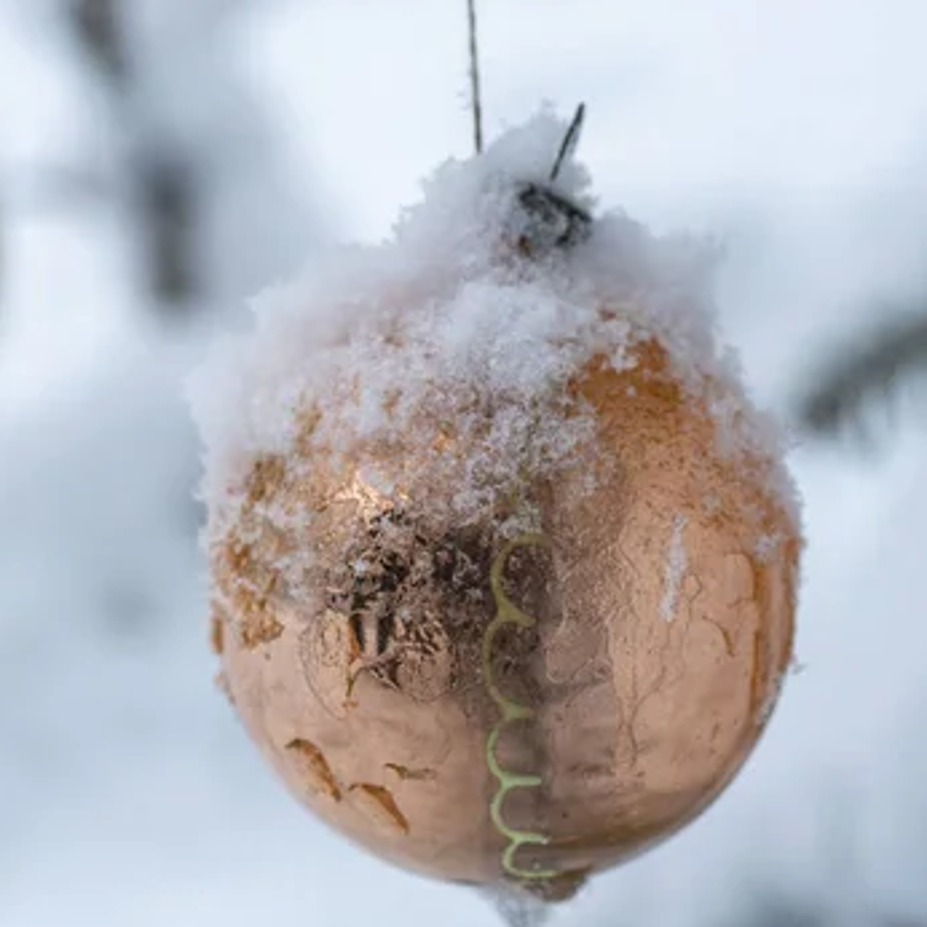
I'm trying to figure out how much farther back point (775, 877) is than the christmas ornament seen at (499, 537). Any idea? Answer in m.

0.073

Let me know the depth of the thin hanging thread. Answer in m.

0.226

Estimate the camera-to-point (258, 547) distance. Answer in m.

0.242

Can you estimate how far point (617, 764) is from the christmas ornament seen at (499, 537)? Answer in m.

0.028

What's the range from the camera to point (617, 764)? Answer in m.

0.237

